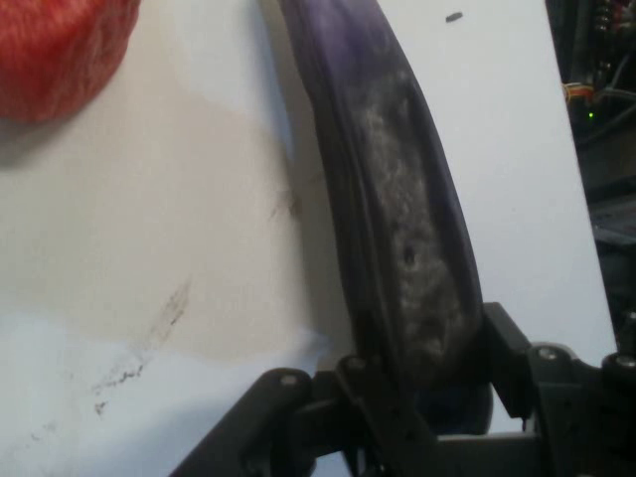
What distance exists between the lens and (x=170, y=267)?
20.9 cm

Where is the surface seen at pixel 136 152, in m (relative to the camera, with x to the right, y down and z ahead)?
(-0.063, -0.030, 0.211)

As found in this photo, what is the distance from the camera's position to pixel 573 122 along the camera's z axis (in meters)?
0.542

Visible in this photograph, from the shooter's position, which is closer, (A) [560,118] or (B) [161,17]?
(B) [161,17]

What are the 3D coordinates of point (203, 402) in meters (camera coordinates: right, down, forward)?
(-0.039, 0.057, 0.206)

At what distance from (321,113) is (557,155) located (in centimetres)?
12.2

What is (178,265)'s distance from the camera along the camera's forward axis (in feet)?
0.688

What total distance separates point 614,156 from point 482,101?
13.42 inches

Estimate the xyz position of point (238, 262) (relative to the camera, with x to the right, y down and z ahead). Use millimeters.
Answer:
(-29, 9, 215)

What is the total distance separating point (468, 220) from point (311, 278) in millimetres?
68

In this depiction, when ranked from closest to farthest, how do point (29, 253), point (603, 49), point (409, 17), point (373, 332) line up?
point (373, 332) < point (29, 253) < point (409, 17) < point (603, 49)

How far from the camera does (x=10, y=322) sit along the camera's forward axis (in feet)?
0.639

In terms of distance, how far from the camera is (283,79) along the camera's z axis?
227 millimetres

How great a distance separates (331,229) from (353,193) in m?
0.056

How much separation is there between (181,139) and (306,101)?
49 mm

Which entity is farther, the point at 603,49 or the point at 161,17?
the point at 603,49

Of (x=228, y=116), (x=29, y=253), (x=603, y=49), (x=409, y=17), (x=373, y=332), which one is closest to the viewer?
(x=373, y=332)

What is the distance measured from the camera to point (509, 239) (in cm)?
24.2

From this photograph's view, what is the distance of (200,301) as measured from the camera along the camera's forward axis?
21.0 centimetres

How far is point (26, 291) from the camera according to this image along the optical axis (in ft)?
0.646

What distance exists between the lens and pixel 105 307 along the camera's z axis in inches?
7.96

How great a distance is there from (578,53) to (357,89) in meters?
0.468

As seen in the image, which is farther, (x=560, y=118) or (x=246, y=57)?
(x=560, y=118)
